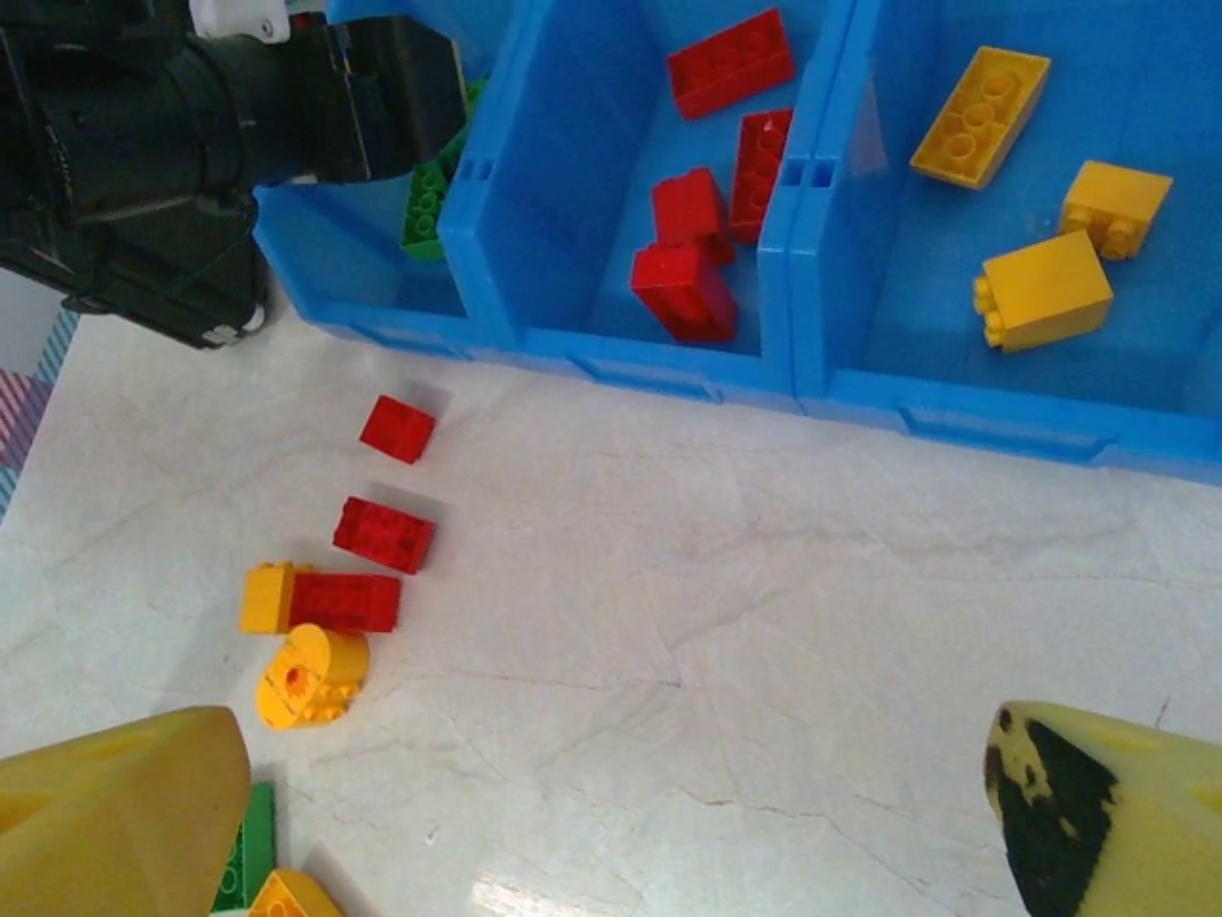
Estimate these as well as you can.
Taking the orange lego at (312, 679) as the fixed target, in which direction, right or left, must the yellow brick at (965, 148) travel within the frame? Return JSON.
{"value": "left"}
With the gripper camera view in mind, would the orange lego at (312, 679) be narrower than 1.1 inches? Return JSON.
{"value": false}
if the fingers only open to 3 inches, is the yellow brick at (965, 148) narrow enough for them? Return JSON.
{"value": true}
With the orange lego at (312, 679) as the fixed target, is the yellow brick at (965, 148) moved down or up in the image? Return JSON.
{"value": "down"}
